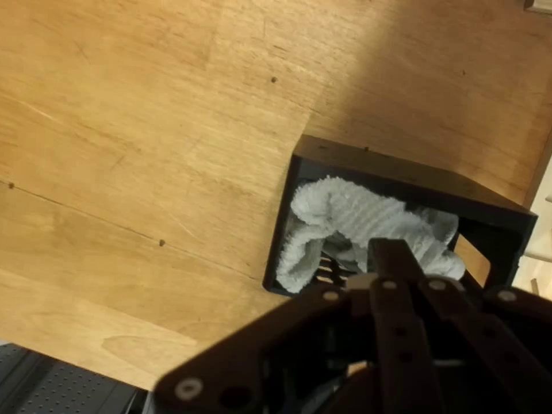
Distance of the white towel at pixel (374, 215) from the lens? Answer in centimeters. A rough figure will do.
Roughly 21 centimetres from the viewpoint.
